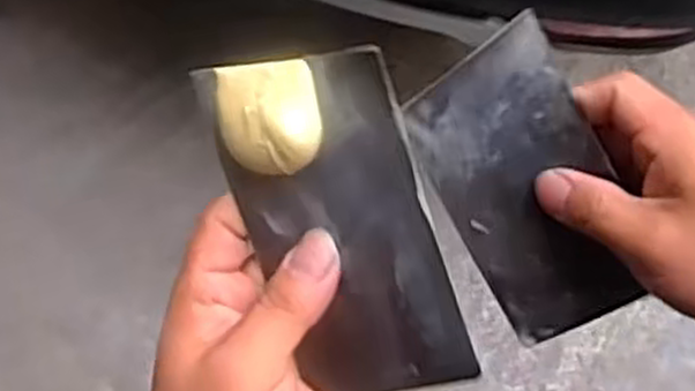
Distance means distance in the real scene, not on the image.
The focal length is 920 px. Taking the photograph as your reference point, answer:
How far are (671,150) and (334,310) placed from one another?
0.145 m

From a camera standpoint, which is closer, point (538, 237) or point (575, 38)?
point (538, 237)

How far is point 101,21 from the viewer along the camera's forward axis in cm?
172.3

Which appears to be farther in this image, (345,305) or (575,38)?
(575,38)

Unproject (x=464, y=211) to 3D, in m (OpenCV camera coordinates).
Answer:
(0.053, 0.007, 0.415)

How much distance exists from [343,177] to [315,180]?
0.039 feet

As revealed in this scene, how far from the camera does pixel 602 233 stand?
37.3 centimetres

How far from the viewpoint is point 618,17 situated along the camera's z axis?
1.024 metres

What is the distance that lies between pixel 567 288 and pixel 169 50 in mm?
1362

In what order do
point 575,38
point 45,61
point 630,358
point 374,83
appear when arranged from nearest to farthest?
point 374,83 < point 575,38 < point 630,358 < point 45,61

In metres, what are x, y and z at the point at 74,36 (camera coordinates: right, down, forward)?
(-0.513, -0.299, 1.716)

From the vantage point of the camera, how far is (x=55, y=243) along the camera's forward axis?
151.6 cm

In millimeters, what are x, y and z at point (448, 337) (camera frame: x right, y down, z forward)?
(37, 52, 336)

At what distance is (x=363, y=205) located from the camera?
0.333 metres

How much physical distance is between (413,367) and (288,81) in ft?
0.383

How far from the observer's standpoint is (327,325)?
0.354 m

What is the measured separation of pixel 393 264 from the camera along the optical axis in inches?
13.22

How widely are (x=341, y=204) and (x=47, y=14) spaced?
1564 mm

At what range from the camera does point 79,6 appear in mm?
1751

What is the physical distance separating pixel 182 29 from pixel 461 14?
0.698 m

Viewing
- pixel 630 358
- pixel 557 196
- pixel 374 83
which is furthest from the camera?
pixel 630 358

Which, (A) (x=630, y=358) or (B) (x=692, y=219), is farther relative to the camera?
(A) (x=630, y=358)

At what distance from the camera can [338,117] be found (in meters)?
0.327
